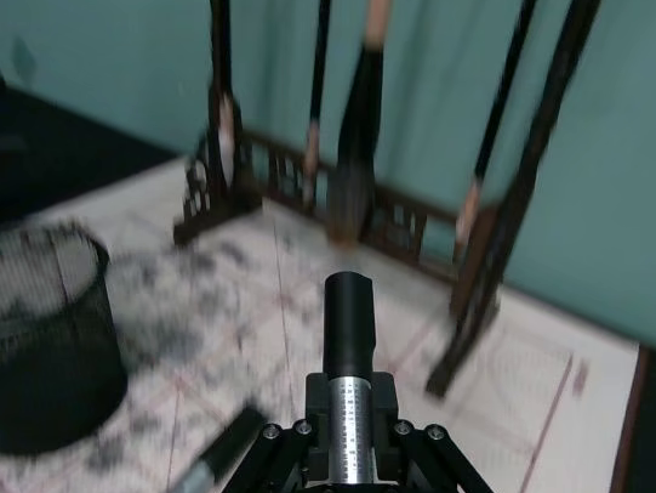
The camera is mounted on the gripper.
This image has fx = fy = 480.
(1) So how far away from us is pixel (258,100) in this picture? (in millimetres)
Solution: 502
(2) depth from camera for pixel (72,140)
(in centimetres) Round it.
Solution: 56
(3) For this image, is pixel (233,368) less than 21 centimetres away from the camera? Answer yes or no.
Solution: no
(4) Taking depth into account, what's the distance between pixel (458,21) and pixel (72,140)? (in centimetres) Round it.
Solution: 45
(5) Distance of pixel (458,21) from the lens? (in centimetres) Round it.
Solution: 36
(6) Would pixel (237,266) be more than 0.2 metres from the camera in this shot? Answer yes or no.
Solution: yes
